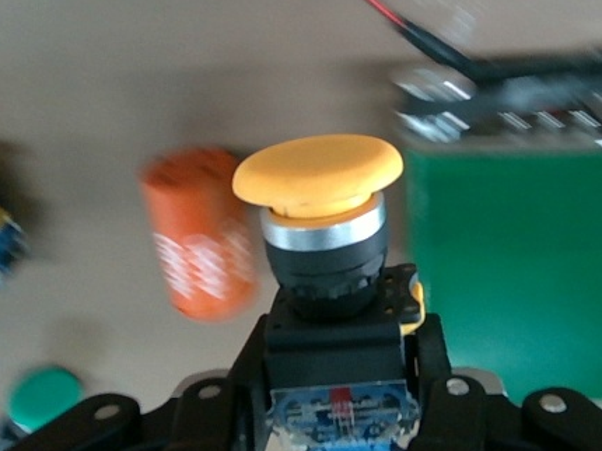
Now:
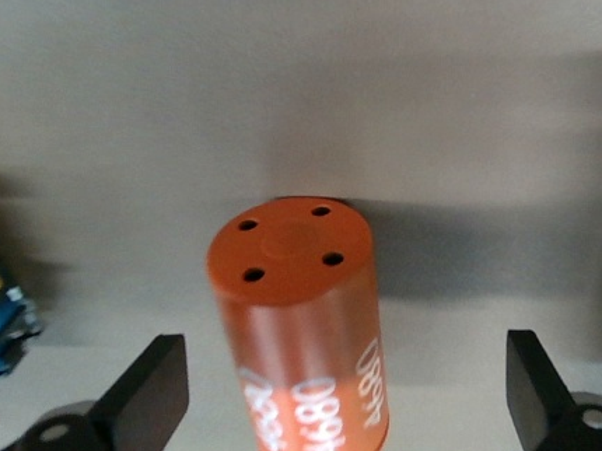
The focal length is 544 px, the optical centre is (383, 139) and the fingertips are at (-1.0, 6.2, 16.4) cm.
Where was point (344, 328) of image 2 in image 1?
[217, 209]
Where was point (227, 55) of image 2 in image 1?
[149, 65]
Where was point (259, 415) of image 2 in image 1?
[168, 264]
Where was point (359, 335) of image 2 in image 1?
[227, 216]
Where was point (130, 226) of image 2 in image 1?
[94, 171]
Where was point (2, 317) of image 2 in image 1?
[8, 238]
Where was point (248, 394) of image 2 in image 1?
[165, 255]
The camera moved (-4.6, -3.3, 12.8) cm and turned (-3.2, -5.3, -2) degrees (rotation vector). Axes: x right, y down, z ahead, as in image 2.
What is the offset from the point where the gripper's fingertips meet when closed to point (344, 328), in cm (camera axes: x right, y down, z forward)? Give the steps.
In image 1: (217, 209)
Lens distortion: small
Without the rotation = (217, 209) rotated by (3.2, 5.3, 2) degrees = (270, 172)
Disparity in y = 172 − 328 = -156 px
Pixels from centre = 172 − 139 = 33 px
Depth = (focal length × move down − pixels from centre × move ahead) ÷ disparity = (544 × (-3.3) − 33 × 12.8) ÷ (-156) = (-1795.2 − 422.4) ÷ (-156) = -2217.6 ÷ (-156) = 14.2 cm
Right of the camera = (x − centre x) × depth ÷ focal length = (344 − 383) × 14.2 ÷ 544 = -1.0 cm
Down from the camera = (y − centre y) × depth ÷ focal length = (328 − 139) × 14.2 ÷ 544 = 4.9 cm
Offset = (right, down, depth) − fingertips = (-1.0, 4.9, 14.2) − (-1.0, 6.2, 16.4) = (0.0, -1.3, -2.2) cm
Between the fingers? maybe
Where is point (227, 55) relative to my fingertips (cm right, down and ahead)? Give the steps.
In image 1: (149, 65)
Lens distortion: small, but the point shifts too little to triangulate reliably
Estimated depth ≈ 14.6 cm
Right of the camera = (x − centre x) × depth ÷ focal length = (227 − 383) × 14.6 ÷ 544 = -4.2 cm
Down from the camera = (y − centre y) × depth ÷ focal length = (55 − 139) × 14.6 ÷ 544 = -2.3 cm
Offset = (right, down, depth) − fingertips = (-4.2, -2.3, 14.6) − (-1.0, 6.2, 16.4) = (-3.2, -8.5, -1.8) cm
Between the fingers? no
